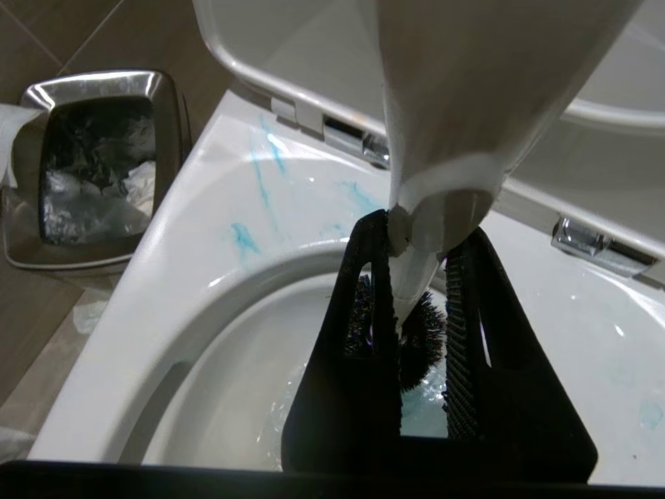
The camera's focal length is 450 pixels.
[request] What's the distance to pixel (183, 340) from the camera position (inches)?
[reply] approximately 12.1 inches
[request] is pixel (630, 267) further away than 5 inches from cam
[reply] yes
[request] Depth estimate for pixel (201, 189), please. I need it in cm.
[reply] approximately 32.2 centimeters
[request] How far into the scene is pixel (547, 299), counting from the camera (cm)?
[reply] approximately 27.8 centimeters
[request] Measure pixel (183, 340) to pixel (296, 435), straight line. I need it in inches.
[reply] approximately 9.9 inches
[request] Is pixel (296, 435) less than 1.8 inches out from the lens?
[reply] no
